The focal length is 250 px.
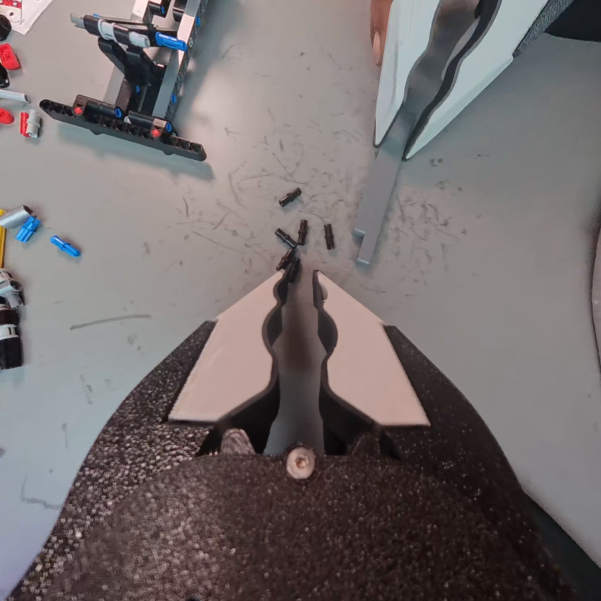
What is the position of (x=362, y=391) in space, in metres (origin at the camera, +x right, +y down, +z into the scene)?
(0.017, 0.026, 0.071)

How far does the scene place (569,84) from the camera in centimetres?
19.5

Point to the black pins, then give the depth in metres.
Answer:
(302, 231), 0.160 metres

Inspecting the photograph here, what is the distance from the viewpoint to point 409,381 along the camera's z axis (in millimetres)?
74

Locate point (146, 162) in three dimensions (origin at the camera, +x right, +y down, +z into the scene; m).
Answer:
(-0.102, -0.091, 0.166)

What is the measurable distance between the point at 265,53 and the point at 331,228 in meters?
0.143

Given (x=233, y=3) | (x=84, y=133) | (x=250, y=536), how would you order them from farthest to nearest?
(x=233, y=3) > (x=84, y=133) > (x=250, y=536)

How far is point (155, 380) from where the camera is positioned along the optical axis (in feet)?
0.240

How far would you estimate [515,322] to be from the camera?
0.163 m

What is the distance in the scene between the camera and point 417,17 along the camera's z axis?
126mm

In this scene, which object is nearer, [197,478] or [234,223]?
[197,478]

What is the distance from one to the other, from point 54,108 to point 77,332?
0.139 m

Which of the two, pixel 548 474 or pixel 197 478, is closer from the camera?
pixel 197 478

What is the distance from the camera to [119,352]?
146 mm

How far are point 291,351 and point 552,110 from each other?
265 mm

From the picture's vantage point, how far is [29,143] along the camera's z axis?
0.163 m

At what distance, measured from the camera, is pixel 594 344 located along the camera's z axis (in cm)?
16.3

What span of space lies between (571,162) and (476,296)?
130 millimetres

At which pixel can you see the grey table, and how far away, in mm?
[130,292], 152 mm
